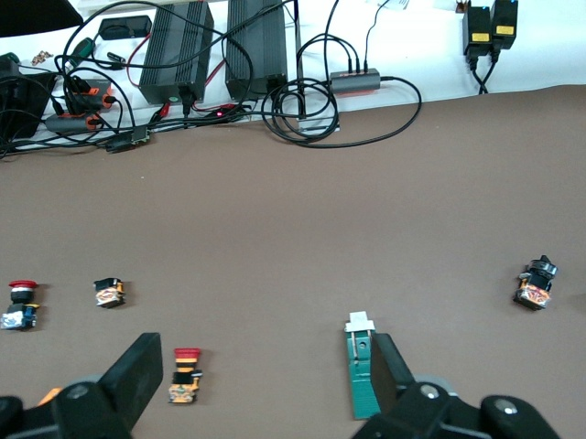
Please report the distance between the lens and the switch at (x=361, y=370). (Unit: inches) Roughly 18.8 in
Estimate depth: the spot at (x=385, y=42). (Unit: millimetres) Roughly 756 mm
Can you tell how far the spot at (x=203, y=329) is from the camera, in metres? Roughly 0.555 m
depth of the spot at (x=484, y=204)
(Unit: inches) Roughly 22.9 in
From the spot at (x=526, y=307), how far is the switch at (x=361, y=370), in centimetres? Roughly 26.3 cm
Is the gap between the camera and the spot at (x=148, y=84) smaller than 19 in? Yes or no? No
